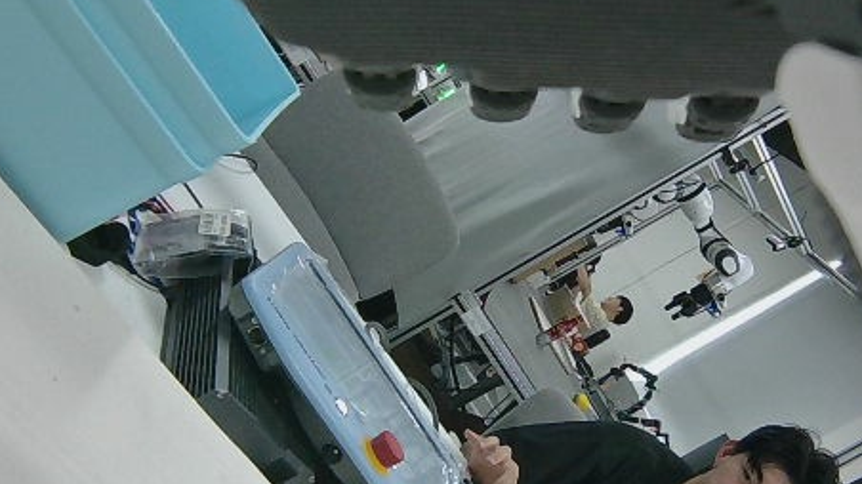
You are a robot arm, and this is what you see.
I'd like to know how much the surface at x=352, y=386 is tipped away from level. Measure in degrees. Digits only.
6

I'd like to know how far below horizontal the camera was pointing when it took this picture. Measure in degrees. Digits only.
9

